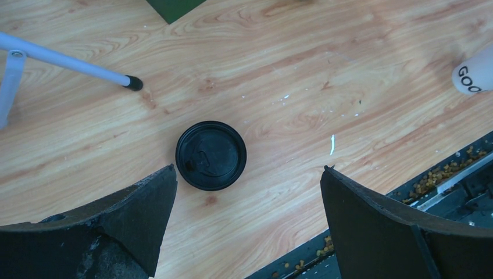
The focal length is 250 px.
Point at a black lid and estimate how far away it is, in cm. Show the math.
Pixel: (211, 149)
Endpoints: (175, 155), (246, 155)
Apparent size = 246 - 175 = 71 px
Real size ≈ 9.3 cm
Distance = focal length × real size / apparent size = 250 × 9.3 / 71 = 32.7 cm
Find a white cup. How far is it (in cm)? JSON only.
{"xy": [473, 72], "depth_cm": 44.3}
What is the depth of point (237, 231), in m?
0.351
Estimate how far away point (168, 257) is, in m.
0.327
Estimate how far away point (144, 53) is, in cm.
37.3
